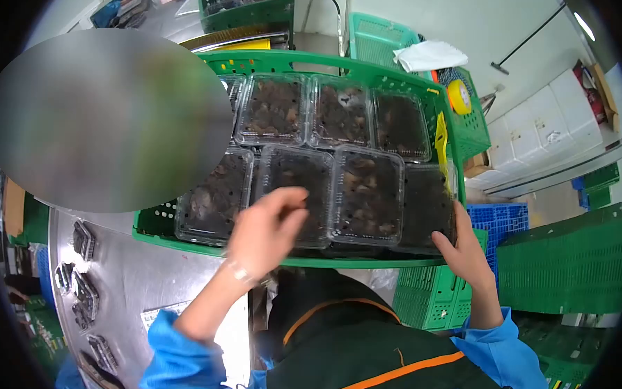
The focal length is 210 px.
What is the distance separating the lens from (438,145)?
0.419m

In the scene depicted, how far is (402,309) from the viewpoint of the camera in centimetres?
111.8

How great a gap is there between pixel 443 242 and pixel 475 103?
2.622 ft

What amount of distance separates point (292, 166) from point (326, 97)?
15.4 centimetres

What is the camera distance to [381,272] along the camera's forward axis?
132.4cm

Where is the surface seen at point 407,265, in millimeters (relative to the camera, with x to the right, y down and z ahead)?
(147, 109, 291)

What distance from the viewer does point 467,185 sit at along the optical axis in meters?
1.413

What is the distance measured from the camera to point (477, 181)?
52.06 inches

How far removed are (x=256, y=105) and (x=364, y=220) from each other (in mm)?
293

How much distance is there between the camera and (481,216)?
1362 mm

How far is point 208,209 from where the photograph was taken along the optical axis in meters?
0.329

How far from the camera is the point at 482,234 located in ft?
3.230

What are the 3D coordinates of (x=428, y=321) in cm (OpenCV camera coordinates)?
(62.4, 68.7, 86.8)

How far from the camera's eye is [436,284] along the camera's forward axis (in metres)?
0.914

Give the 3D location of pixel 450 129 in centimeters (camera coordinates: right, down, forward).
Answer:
(29.8, -14.1, 37.3)
